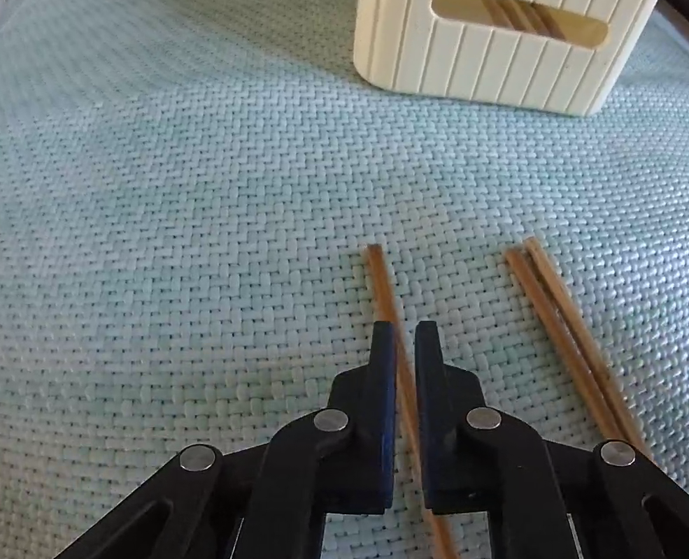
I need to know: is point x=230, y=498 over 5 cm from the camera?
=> yes
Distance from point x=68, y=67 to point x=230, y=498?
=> 28.6 cm
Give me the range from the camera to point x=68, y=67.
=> 22.2 cm
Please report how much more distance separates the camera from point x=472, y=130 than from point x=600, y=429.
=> 7.5 cm
